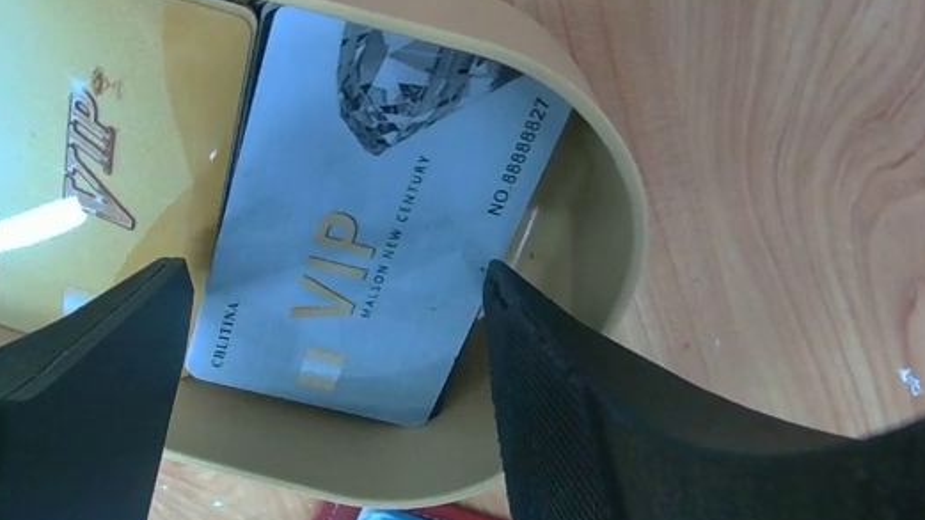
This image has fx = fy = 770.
<question>With 0.036 m more along my pointing direction, would I still be short of the gold card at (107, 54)? Write 1 for yes and 0 for no.</question>
<answer>0</answer>
<question>Which side would I find the gold card on relative to my fingers, left or right?</question>
<answer>left</answer>
